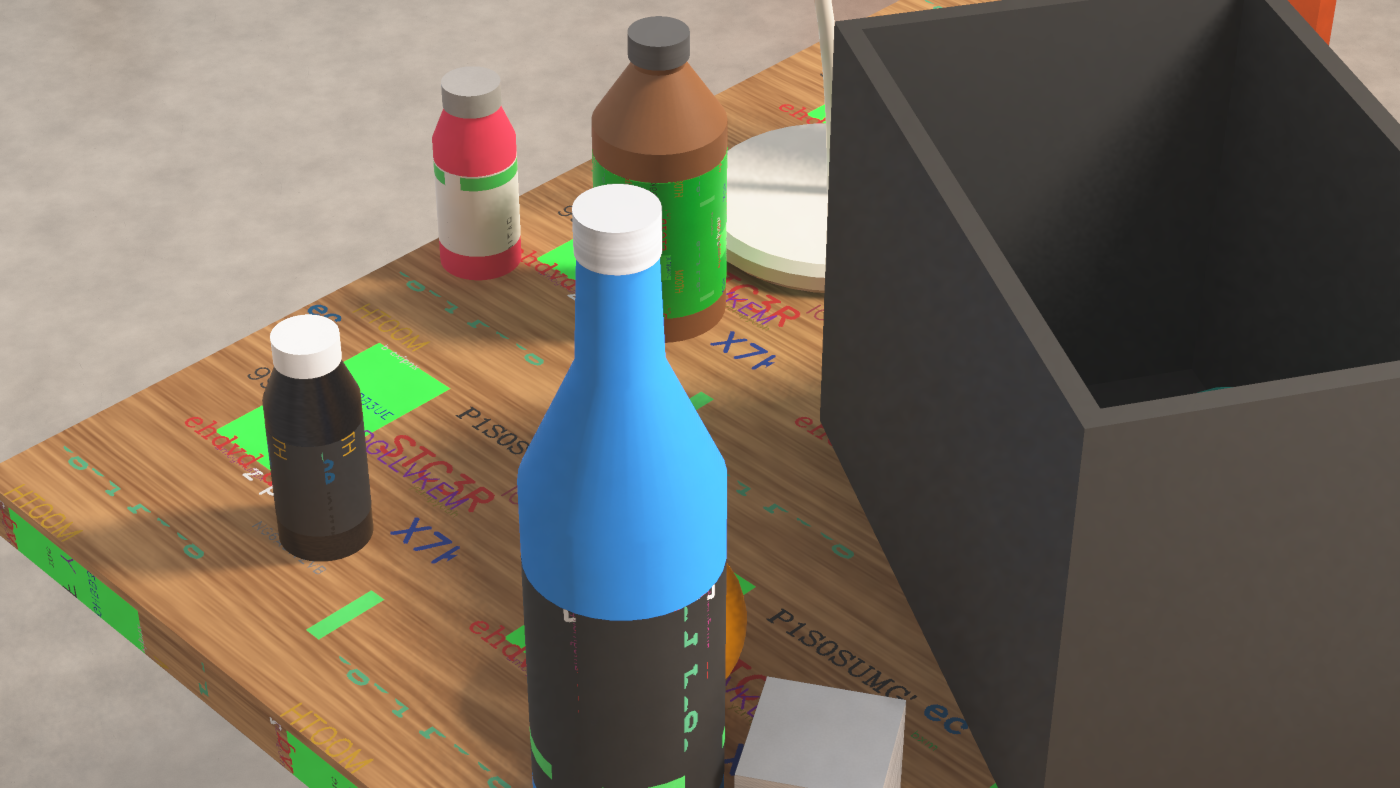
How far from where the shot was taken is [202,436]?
4.169 feet

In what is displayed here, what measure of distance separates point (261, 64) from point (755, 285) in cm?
177.9

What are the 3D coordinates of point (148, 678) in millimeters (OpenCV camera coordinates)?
(-465, 240, 2217)

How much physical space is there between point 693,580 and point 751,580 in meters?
0.245

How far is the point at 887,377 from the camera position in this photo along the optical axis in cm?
115.2

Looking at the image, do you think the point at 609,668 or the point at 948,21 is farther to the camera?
the point at 948,21

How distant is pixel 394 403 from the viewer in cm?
129.2

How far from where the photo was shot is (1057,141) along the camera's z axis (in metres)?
1.206

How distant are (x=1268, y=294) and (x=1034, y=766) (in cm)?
29.2

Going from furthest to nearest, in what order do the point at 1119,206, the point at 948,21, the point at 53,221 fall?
the point at 53,221, the point at 1119,206, the point at 948,21

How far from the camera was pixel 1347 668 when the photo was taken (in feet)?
3.372

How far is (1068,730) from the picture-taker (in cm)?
100.8

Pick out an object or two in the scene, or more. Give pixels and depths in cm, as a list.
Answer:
- bottle (316, 443): 115.6 cm

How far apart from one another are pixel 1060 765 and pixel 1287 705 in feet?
0.309

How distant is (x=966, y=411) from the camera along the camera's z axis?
41.25 inches

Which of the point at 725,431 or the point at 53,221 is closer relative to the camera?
the point at 725,431

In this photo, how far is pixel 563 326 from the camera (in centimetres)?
134.4

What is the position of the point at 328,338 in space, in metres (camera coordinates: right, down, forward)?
(-0.162, -0.024, 1.145)
